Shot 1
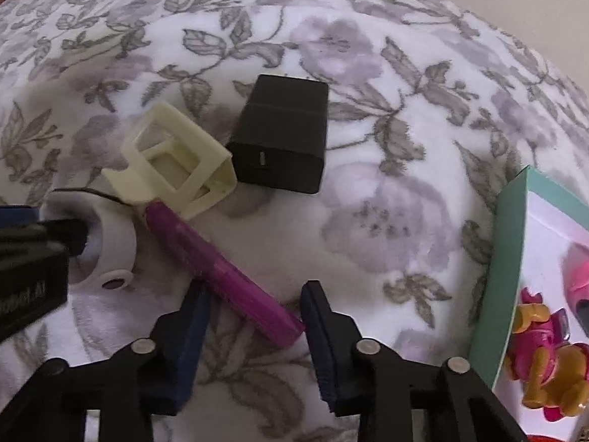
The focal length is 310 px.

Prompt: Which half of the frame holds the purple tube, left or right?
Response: Left

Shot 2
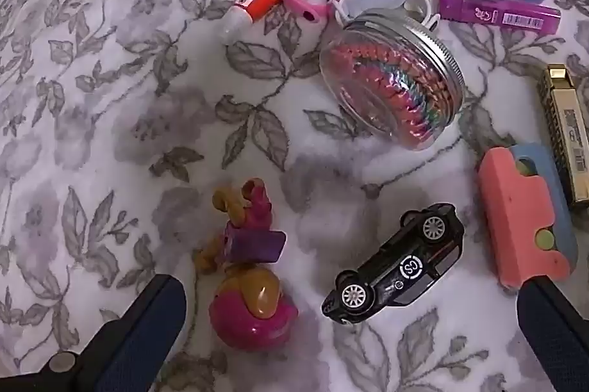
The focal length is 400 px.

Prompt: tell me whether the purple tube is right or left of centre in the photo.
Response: Right

